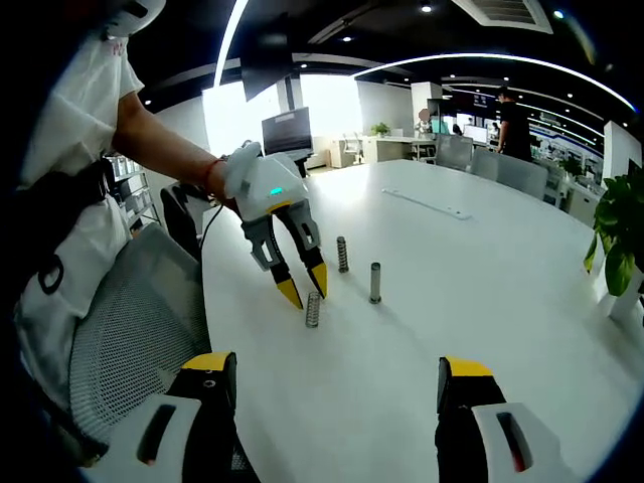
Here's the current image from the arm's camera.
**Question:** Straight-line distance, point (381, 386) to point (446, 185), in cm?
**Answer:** 76.3 centimetres

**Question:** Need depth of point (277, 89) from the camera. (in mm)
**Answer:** 3314 millimetres

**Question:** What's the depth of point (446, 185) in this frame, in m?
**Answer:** 0.701 metres

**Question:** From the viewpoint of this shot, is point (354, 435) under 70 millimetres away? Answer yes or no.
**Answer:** No

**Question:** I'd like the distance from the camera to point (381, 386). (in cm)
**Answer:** 18.0 centimetres

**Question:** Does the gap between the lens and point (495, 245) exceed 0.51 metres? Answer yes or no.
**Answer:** No

